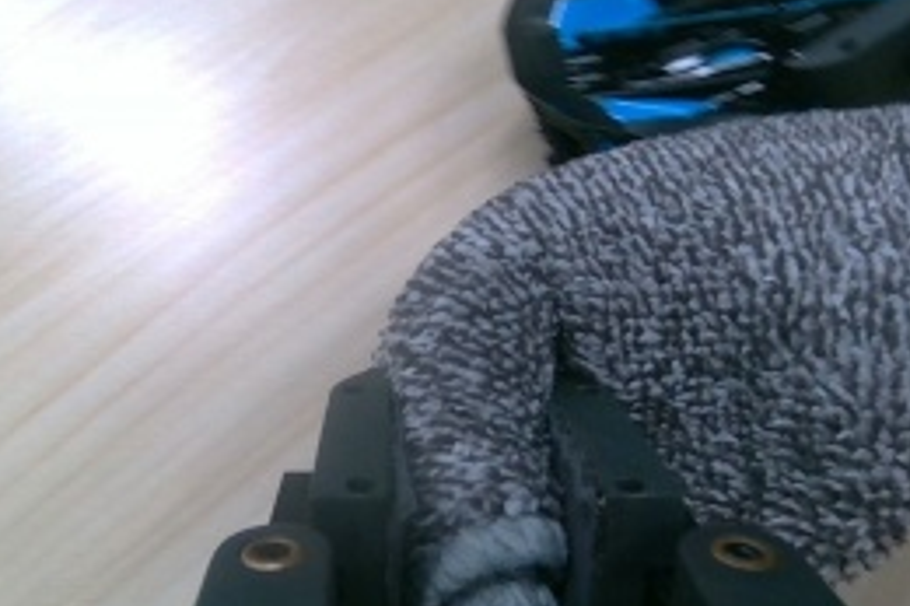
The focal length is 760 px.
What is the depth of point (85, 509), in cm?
15.5
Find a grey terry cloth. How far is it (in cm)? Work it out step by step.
Location: (831, 285)
Edges: (567, 167), (838, 576)
Apparent size = √((838 − 567)² + (576 − 167)²) = 491 px
Real size ≈ 6.6 cm
Distance = focal length × real size / apparent size = 760 × 6.6 / 491 = 10.2 cm
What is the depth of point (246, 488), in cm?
15.5
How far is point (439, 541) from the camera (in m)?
0.085
